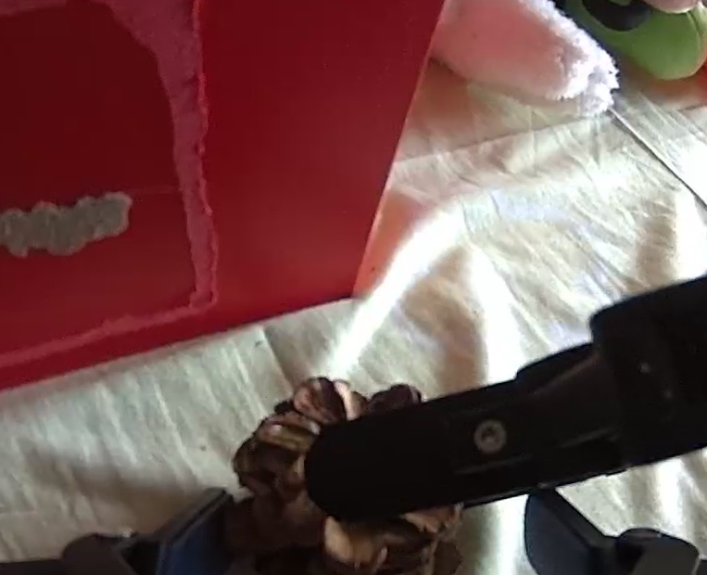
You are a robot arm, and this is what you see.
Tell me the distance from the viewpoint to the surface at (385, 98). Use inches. About 6 in.
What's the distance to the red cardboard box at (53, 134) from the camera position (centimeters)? About 12 cm.
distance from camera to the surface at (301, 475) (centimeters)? About 13 cm.
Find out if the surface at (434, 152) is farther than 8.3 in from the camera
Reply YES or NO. YES.
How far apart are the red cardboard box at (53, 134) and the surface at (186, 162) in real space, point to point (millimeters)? About 31 mm.
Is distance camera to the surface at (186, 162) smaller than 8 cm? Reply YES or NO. NO.
